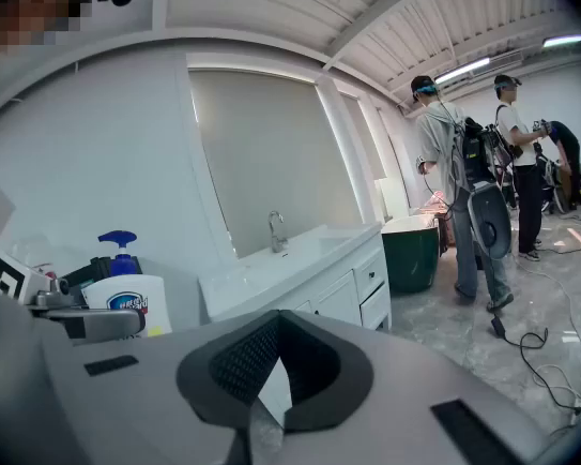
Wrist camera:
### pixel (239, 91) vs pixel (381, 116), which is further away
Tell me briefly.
Looks like pixel (381, 116).

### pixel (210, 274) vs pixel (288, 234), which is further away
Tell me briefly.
Looks like pixel (288, 234).

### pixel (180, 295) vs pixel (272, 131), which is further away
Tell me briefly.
Looks like pixel (272, 131).

